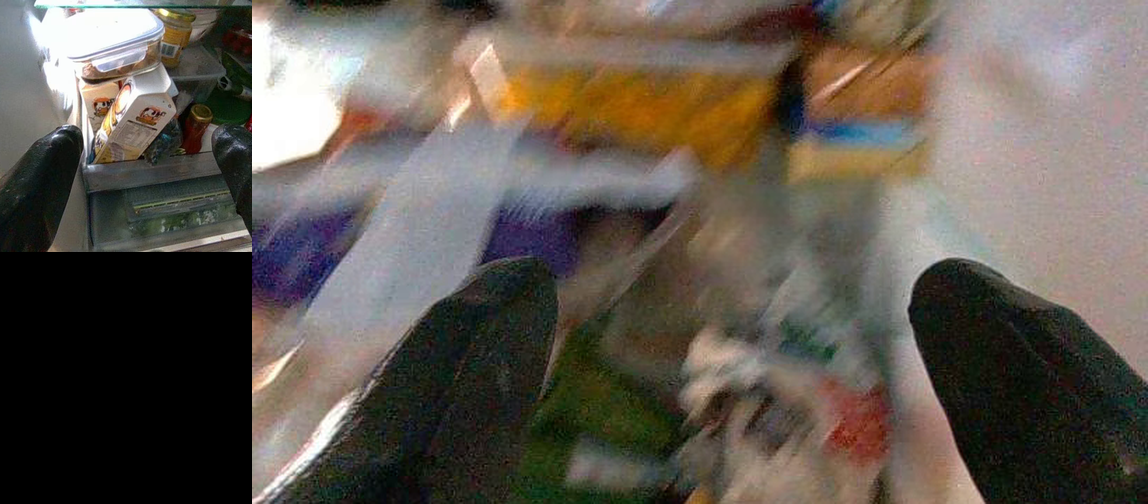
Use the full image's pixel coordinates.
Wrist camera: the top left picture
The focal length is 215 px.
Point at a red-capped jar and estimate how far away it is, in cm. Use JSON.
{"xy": [196, 126], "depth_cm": 36.3}
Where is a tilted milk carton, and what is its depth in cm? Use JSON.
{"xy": [135, 117], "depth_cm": 31.1}
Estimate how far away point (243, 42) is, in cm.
42.4
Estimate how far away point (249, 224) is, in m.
0.073
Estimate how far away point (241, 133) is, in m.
0.085
